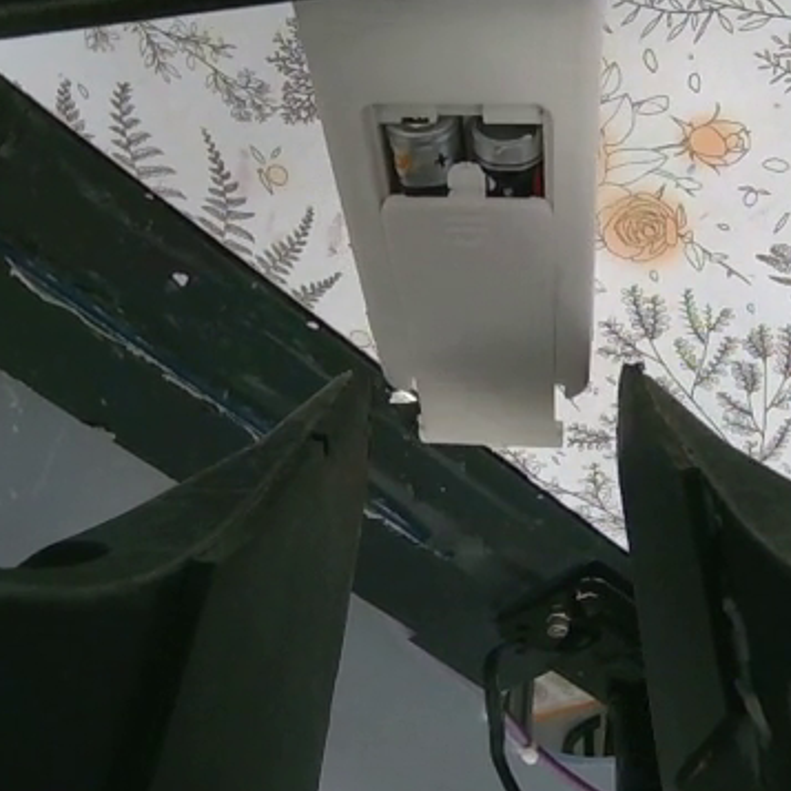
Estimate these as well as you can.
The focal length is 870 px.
> Straight-line distance, gripper fingertips to the white cover plate at x=473, y=304? Report lengths in cm. Tell me briefly.
approx 2.3 cm
